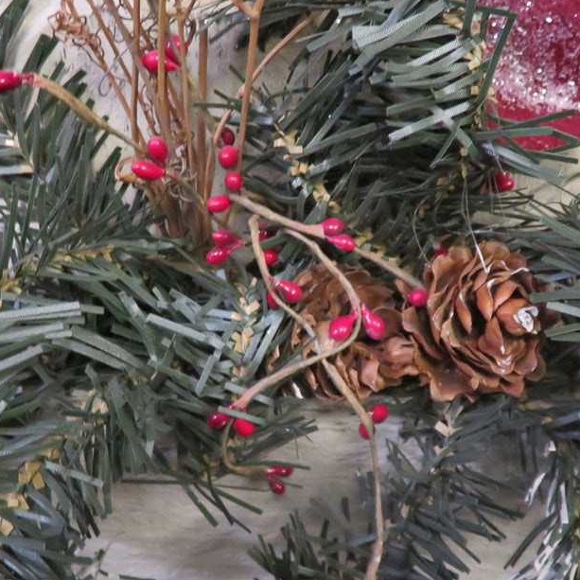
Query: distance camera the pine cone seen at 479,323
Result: 40.4 centimeters
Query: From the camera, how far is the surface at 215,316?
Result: 40.3 centimeters
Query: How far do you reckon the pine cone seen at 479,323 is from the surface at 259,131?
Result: 10.0 centimeters
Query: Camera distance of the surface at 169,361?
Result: 38.4 centimeters
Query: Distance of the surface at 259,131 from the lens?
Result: 41.4 centimeters
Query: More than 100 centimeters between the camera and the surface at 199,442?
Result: Nope
